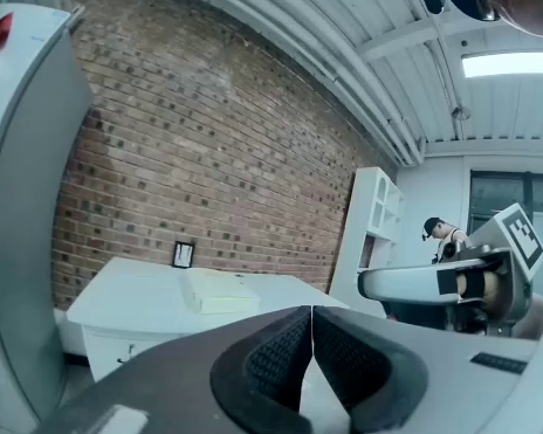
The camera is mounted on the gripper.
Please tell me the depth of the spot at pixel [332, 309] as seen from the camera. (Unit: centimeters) 9.5 centimeters
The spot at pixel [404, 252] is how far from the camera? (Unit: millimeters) 2012 millimeters
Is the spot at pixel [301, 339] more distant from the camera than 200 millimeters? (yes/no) no
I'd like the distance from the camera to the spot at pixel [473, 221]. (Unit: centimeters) 147.0 centimeters
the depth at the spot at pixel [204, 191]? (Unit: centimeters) 107.3 centimeters
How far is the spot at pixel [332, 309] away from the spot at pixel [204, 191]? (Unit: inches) 43.1 inches
